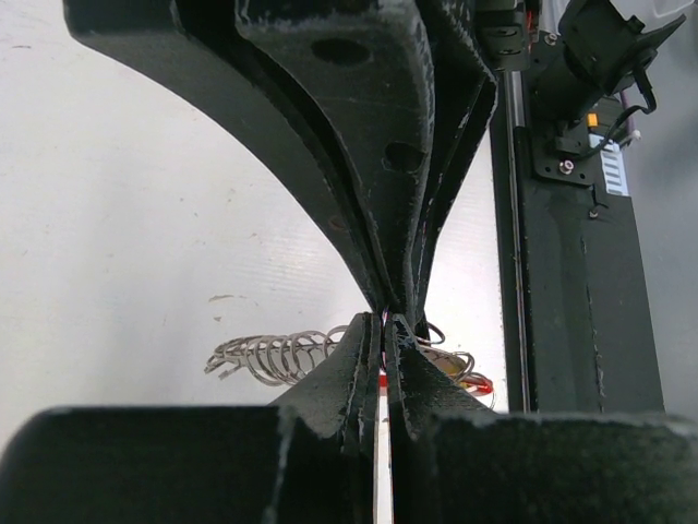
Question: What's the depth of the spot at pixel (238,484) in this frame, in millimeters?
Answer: Approx. 32 mm.

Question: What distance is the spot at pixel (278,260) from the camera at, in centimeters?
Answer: Approx. 38.2 cm.

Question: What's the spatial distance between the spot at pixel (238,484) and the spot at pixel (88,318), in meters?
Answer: Approx. 0.355 m.

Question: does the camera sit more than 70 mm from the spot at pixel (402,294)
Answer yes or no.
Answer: Yes.

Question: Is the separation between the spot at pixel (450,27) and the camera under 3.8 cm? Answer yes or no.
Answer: No.

